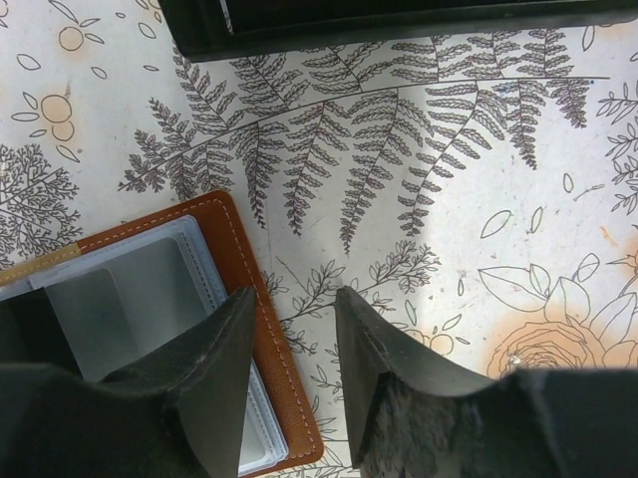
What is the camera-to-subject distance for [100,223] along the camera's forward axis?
0.496ft

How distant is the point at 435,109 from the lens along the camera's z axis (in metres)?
0.143

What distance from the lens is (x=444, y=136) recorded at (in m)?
0.144

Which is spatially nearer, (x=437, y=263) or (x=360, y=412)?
(x=360, y=412)

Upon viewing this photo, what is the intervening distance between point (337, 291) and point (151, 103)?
0.090m

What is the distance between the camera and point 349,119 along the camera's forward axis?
0.472 ft

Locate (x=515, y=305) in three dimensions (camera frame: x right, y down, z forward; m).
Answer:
(0.068, 0.023, 0.153)

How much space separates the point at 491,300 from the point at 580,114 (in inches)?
2.63

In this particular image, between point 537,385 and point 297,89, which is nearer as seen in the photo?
point 537,385

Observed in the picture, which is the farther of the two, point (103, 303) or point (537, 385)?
point (103, 303)

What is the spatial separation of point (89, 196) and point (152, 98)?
4.2 cm

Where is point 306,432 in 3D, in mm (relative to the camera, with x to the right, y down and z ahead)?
(-5, 73, 160)

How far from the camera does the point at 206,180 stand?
0.148m

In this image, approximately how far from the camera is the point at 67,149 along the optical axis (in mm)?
147

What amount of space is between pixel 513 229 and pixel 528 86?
4.6 centimetres

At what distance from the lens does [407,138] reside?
0.145 meters

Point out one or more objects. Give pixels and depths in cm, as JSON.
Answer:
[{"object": "black box", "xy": [369, 24], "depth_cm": 11.0}]

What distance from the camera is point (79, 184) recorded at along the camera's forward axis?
0.149m
